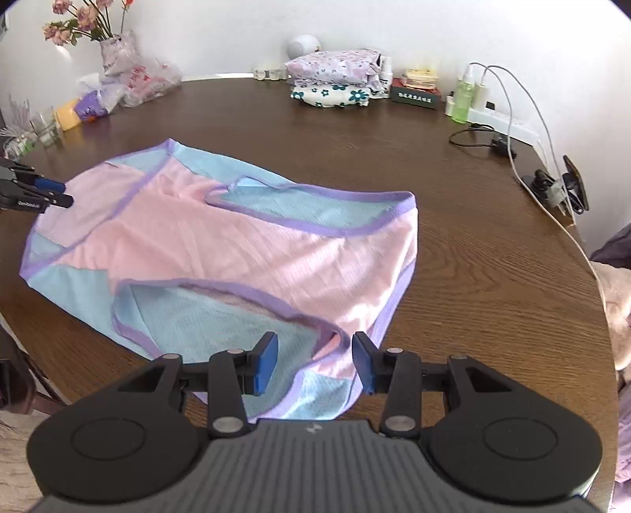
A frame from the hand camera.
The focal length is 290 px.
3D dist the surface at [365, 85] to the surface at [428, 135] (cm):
15.5
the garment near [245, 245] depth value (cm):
26.2
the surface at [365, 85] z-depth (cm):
46.7
